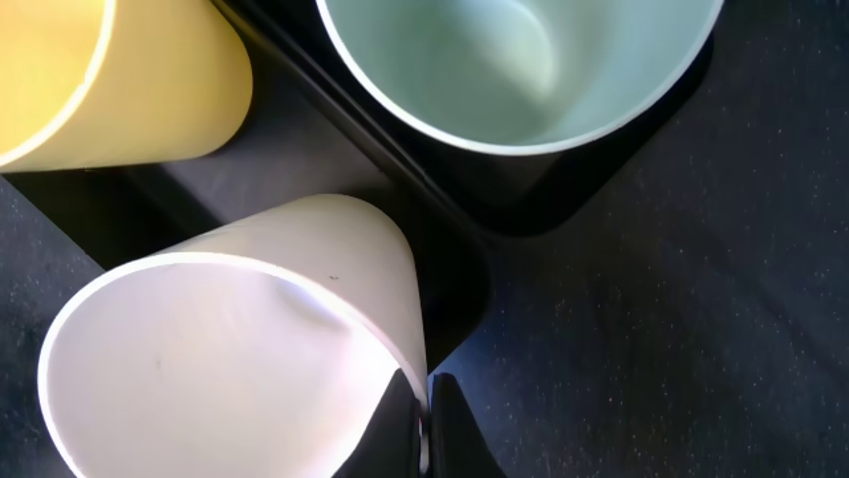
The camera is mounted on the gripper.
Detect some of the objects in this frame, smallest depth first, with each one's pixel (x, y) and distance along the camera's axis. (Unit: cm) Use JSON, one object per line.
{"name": "yellow cup", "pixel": [84, 82], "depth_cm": 7.8}
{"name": "black plastic tray", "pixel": [504, 195], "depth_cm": 16.3}
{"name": "black plastic tray", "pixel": [284, 150], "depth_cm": 16.4}

